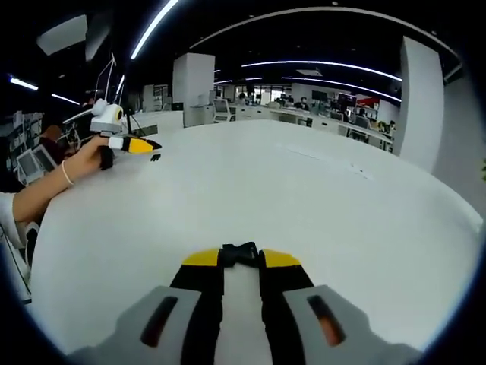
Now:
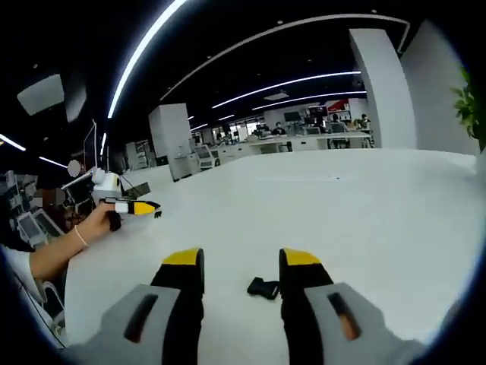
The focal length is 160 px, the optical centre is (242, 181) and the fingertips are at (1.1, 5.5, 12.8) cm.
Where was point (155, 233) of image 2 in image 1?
[146, 177]
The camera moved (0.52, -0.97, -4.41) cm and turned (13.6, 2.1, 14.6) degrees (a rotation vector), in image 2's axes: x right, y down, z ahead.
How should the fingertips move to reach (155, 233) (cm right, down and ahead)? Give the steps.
In image 1: (146, 177)
Lens distortion: too large to triangulate
Depth by eye ≈ 27.6 cm
Right of the camera ≈ -17.7 cm
Down from the camera ≈ 10.4 cm
From the fingertips = (right, down, depth) - fingertips = (-17.7, 10.4, 27.6) - (1.1, 5.5, 12.8) = (-18.8, 4.9, 14.8) cm
If I closed now, would that point be between the fingertips? no
